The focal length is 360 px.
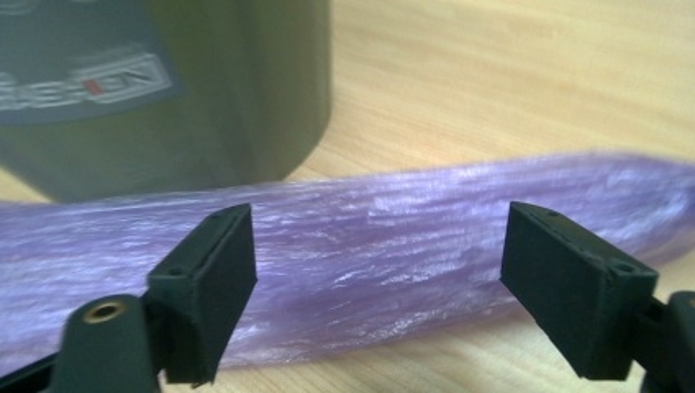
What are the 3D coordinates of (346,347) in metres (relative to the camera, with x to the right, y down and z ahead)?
(0.000, 0.052, 0.122)

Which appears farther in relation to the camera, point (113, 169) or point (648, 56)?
point (648, 56)

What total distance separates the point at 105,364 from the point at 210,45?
87 millimetres

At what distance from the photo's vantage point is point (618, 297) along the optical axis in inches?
2.41

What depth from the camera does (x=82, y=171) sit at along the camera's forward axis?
0.123m

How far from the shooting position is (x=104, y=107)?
102mm

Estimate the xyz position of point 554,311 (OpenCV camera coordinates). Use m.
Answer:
(0.044, 0.024, 0.074)

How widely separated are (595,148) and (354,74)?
136 mm

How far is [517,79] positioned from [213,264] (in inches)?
8.09

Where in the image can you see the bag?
(394,246)

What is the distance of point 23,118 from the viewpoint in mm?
102

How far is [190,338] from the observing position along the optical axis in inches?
2.39

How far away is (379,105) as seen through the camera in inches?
7.88

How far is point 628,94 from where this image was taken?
0.638 ft

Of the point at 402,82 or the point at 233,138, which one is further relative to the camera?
the point at 402,82

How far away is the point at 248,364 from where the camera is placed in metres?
0.122

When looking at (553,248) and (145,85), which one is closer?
(553,248)

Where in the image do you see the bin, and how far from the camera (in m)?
(164, 90), 0.105 m

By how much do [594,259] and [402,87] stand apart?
163mm
